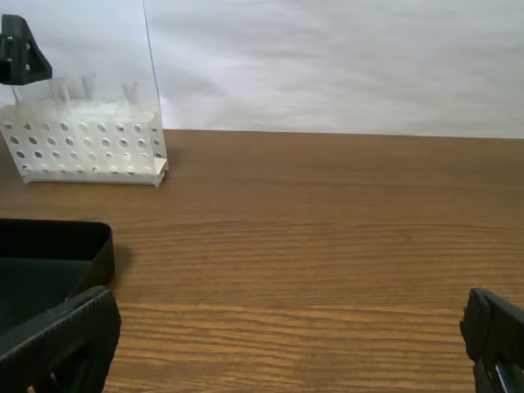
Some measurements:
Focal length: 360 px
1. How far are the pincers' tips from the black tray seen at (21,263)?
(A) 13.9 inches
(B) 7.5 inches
(A) 13.9 inches
